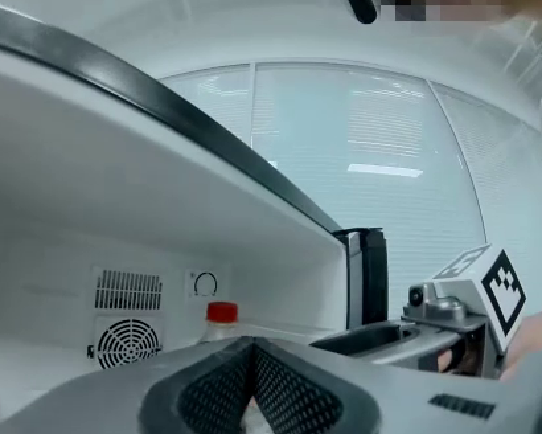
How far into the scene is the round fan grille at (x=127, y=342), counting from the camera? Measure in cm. About 18.2 cm.
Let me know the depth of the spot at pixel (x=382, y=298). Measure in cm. About 23.3 cm.
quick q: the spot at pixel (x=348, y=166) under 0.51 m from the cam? No.
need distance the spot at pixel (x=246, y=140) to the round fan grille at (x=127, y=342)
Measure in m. About 0.837 m.
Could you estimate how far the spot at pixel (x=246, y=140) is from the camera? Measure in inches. About 33.8 in.
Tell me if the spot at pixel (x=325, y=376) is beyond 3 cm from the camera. Yes.
